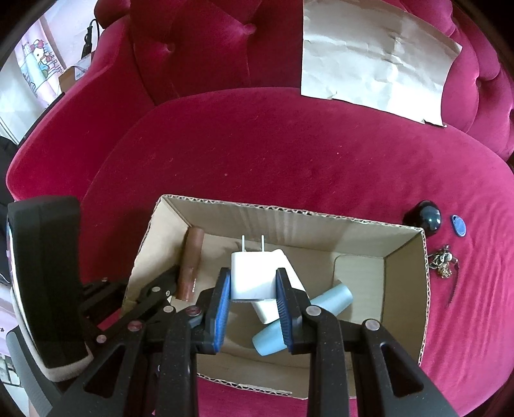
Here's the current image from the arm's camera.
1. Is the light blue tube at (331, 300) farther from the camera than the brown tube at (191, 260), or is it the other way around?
The brown tube
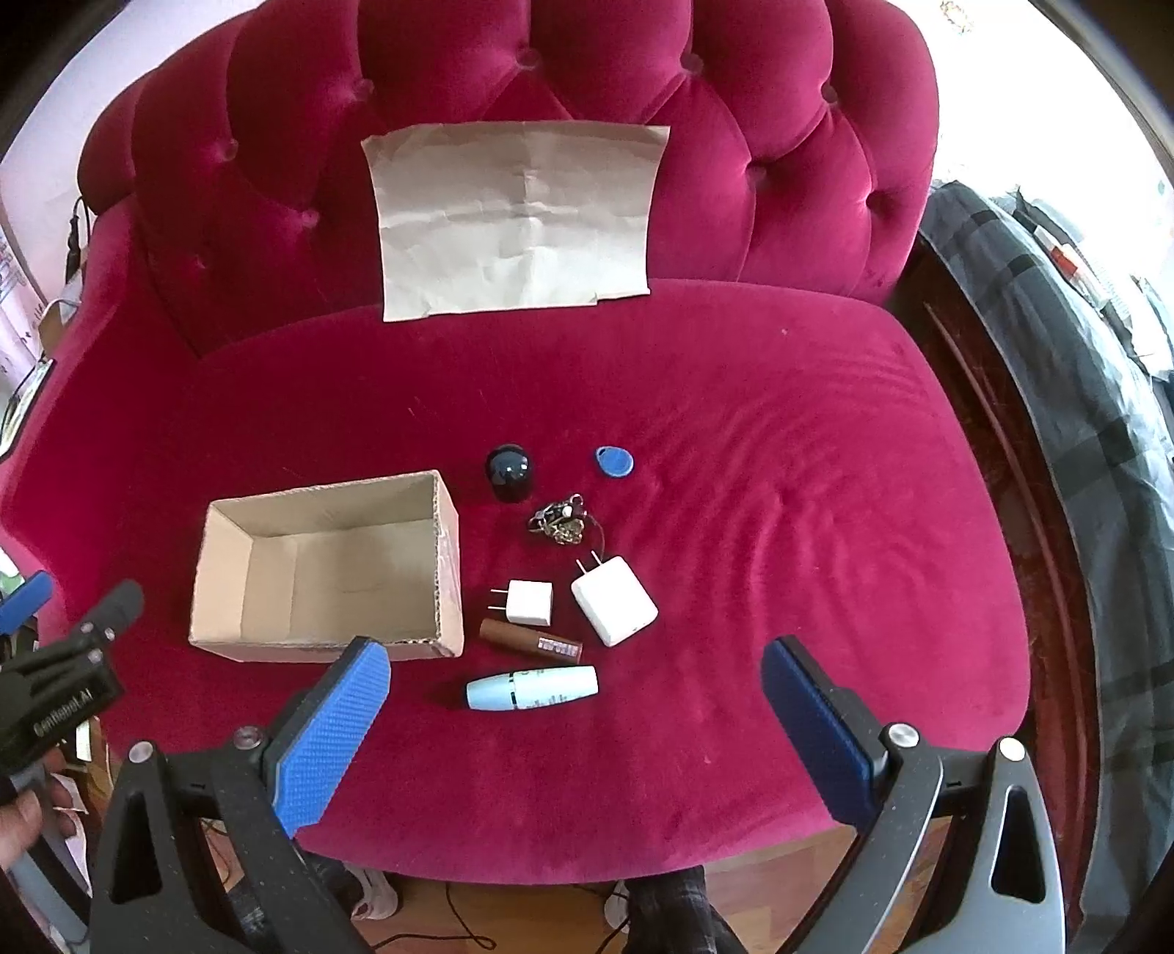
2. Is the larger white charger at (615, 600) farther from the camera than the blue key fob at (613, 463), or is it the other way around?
The blue key fob
